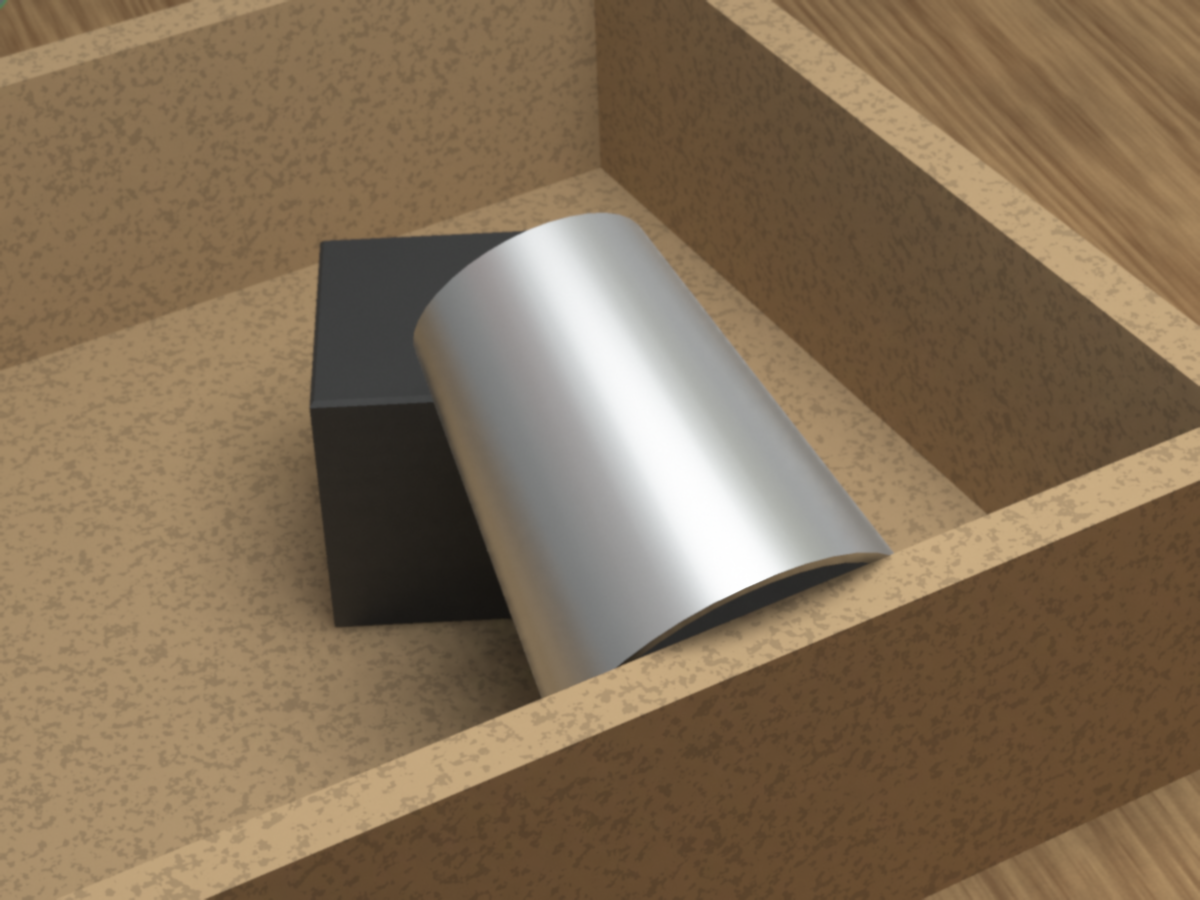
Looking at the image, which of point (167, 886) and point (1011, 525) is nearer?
point (167, 886)

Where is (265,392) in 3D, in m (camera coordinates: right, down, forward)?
(-0.076, -0.013, 0.685)

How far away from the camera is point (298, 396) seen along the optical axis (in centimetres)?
68.3

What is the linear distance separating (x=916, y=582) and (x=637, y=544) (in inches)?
1.92

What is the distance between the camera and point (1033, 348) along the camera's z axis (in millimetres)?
602

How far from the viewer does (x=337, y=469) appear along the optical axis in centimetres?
59.3

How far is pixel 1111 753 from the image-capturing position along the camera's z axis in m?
0.563

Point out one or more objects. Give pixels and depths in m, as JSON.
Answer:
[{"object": "cup", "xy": [622, 452], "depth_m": 0.513}]

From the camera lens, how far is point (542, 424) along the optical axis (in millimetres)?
521

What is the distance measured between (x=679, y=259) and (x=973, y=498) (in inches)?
4.49

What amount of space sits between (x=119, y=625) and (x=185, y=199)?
12.0 centimetres

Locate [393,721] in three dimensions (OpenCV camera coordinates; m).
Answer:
(-0.041, 0.054, 0.596)

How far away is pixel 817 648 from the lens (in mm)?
503

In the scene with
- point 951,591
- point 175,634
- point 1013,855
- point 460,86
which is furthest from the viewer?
point 460,86

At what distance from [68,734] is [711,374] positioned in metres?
0.159

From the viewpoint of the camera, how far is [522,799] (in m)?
0.485

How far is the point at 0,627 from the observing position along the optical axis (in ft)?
2.042

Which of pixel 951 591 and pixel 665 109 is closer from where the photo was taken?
pixel 951 591
